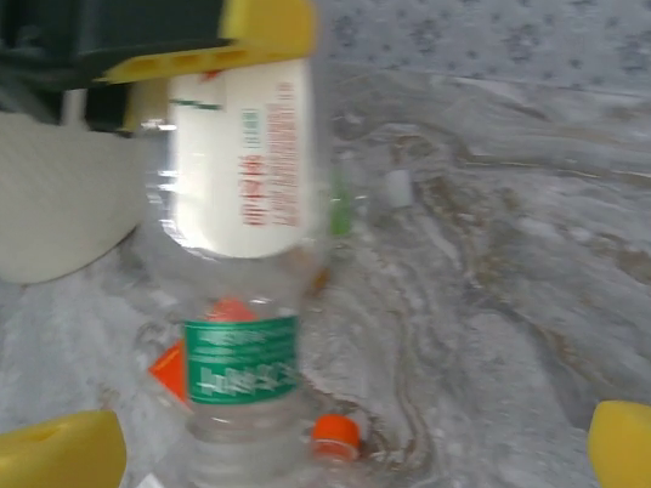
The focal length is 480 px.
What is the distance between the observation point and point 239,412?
0.504 ft

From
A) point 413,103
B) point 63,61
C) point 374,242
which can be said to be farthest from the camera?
point 413,103

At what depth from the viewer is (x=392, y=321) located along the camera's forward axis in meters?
0.37

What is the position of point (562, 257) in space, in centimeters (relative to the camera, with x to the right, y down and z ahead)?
(18.9, 1.1, 36.6)

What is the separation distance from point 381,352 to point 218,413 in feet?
0.72

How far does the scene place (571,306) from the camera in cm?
33.9

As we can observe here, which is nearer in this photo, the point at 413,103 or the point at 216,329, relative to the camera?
the point at 216,329

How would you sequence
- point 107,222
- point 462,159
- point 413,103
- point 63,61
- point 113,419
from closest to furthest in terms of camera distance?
point 113,419 → point 63,61 → point 462,159 → point 107,222 → point 413,103

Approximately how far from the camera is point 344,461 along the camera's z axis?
298 mm

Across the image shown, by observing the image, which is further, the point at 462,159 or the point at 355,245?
the point at 462,159

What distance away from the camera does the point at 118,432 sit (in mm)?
95

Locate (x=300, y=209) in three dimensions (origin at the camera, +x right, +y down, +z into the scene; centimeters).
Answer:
(-0.8, -1.1, 15.0)

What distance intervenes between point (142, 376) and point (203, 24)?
1.136 ft

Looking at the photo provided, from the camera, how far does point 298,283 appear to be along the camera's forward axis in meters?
0.16

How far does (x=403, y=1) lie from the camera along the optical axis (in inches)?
21.75

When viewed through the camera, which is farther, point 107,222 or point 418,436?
point 107,222

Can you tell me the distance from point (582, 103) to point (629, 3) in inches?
3.75

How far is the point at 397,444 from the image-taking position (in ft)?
1.02

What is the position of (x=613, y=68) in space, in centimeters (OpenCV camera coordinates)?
(30.0, -18.3, 47.5)

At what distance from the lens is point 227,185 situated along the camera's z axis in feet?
0.47

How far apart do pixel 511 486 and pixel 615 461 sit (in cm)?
23.0

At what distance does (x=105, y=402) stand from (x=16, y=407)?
0.09 m

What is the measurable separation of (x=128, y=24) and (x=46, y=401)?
0.40 meters
